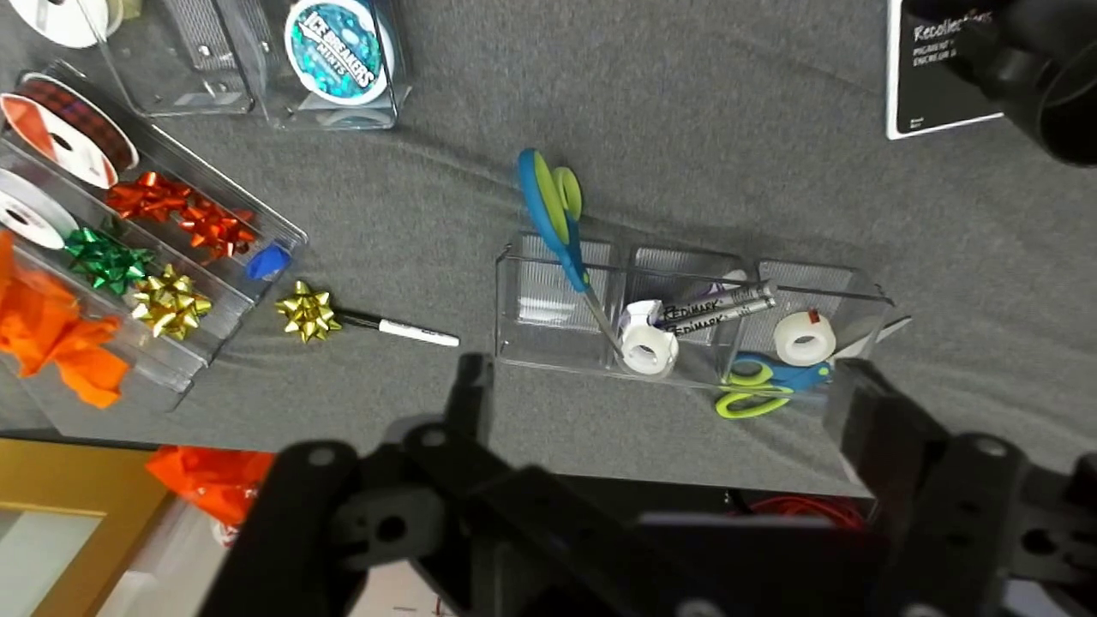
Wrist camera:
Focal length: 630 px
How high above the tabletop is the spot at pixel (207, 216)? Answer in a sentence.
Relative to the tabletop, the height of the spot at pixel (207, 216) is 24 millimetres.
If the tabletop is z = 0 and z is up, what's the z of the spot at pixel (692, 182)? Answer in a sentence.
Relative to the tabletop, the height of the spot at pixel (692, 182) is 0 millimetres.
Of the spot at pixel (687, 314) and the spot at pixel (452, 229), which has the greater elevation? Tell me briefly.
The one that's higher is the spot at pixel (687, 314).
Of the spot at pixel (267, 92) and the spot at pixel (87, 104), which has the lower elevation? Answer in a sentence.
Of the spot at pixel (267, 92) and the spot at pixel (87, 104), the spot at pixel (87, 104) is lower.
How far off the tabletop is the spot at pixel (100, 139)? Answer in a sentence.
Measured up from the tabletop, the spot at pixel (100, 139) is at 43 millimetres.
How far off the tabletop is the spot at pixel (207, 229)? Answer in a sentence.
Relative to the tabletop, the height of the spot at pixel (207, 229) is 29 millimetres.
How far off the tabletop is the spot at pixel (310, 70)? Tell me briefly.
The spot at pixel (310, 70) is 47 millimetres above the tabletop.
